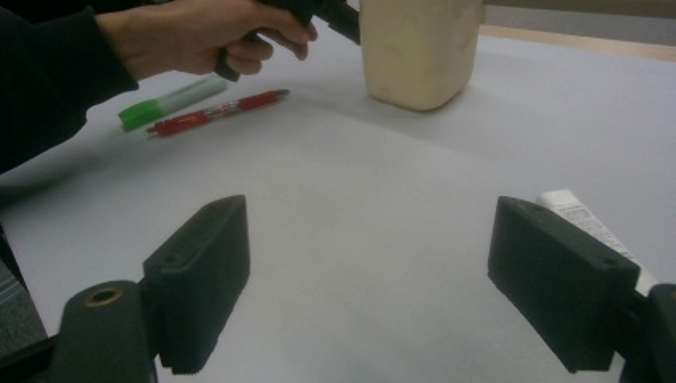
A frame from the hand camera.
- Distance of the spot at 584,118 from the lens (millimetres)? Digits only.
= 278
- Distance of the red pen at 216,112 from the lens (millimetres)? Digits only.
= 352
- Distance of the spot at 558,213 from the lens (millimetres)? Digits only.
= 184
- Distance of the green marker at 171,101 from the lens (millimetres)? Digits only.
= 377
